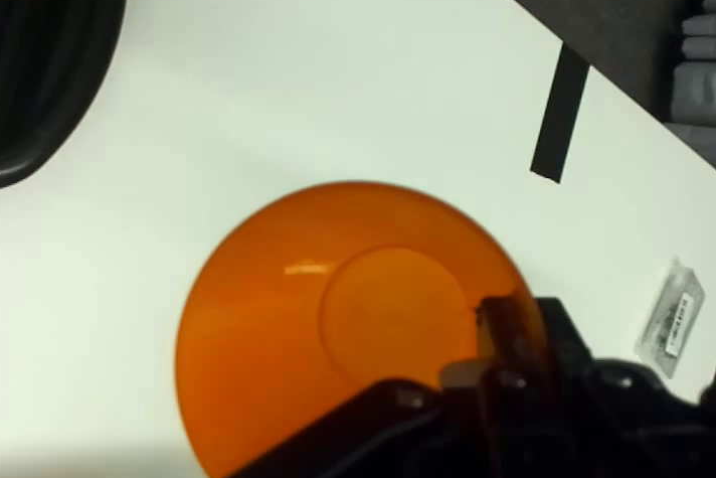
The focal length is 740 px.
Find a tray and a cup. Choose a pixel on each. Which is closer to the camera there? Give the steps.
Tray: pixel (66, 89), depth ≈ 33.1 cm
Cup: pixel (298, 331), depth ≈ 18.7 cm
Compare the depths: 18.7 < 33.1
Closer: cup
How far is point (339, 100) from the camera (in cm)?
46.7
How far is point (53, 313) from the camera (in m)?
0.367
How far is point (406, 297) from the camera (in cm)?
18.4
